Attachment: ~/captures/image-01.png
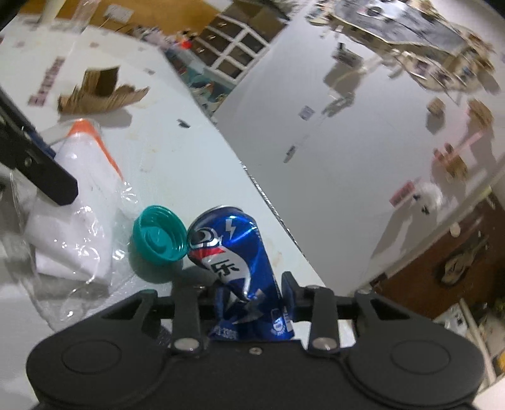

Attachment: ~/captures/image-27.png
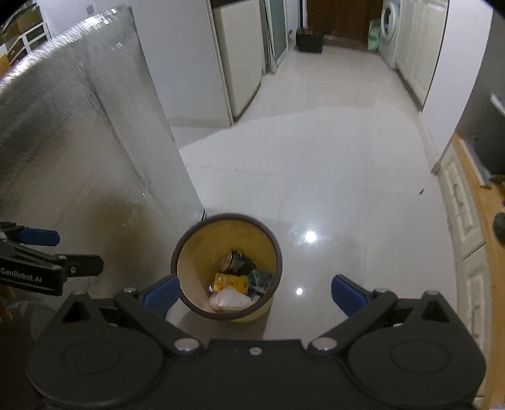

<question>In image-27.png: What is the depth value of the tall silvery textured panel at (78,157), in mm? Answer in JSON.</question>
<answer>{"value_mm": 295}</answer>
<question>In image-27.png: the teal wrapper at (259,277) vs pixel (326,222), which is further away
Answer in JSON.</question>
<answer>{"value": "pixel (326,222)"}</answer>
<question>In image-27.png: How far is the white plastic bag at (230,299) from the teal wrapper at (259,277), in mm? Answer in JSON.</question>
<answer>{"value_mm": 107}</answer>
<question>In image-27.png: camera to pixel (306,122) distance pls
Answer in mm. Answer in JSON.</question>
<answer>{"value_mm": 1148}</answer>
